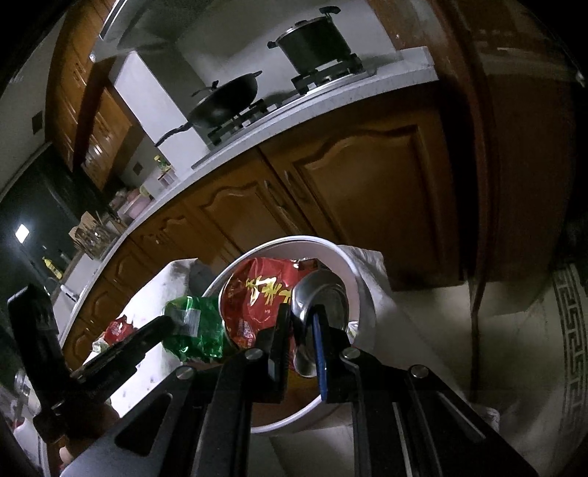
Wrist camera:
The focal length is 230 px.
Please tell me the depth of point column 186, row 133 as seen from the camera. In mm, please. Roughly 898 millimeters from the viewpoint.
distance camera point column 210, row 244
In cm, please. Depth: 100.2 centimeters.
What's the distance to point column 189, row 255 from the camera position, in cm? It's about 116.2 centimeters away.
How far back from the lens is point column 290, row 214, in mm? 697 millimeters or so.
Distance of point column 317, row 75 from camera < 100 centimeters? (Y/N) Y
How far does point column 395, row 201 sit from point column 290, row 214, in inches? Just about 12.5 inches.
